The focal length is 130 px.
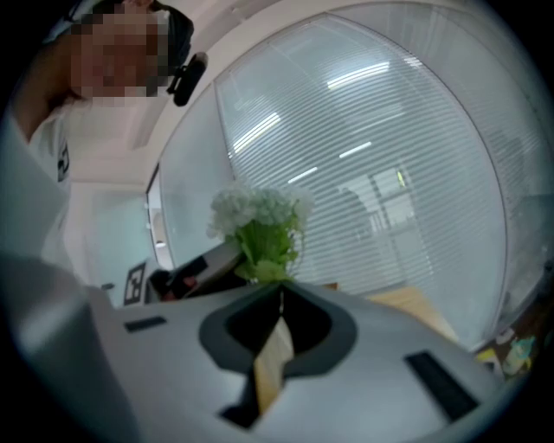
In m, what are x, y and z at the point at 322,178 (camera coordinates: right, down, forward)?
(0.154, -0.146, 0.443)

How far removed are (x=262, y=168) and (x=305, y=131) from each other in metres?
0.235

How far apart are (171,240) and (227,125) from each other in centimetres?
111.0

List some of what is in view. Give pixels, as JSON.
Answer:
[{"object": "flowers", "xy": [255, 216]}]

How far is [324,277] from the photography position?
1.505ft

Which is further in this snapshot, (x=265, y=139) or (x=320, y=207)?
(x=265, y=139)

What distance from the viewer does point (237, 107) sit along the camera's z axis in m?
0.613

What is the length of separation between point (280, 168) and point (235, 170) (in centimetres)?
25.7

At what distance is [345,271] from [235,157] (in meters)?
0.715

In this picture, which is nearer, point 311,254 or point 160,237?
point 311,254

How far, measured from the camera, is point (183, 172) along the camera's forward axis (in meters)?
0.877

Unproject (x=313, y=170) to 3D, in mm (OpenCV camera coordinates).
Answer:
(127, -182, 455)

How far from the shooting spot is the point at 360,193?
15.28 inches

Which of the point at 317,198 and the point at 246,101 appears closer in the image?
the point at 317,198

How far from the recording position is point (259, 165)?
1.831ft

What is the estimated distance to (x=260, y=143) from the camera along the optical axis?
550 millimetres

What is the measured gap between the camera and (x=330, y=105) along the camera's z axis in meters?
0.398

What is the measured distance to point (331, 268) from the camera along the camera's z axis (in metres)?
0.447
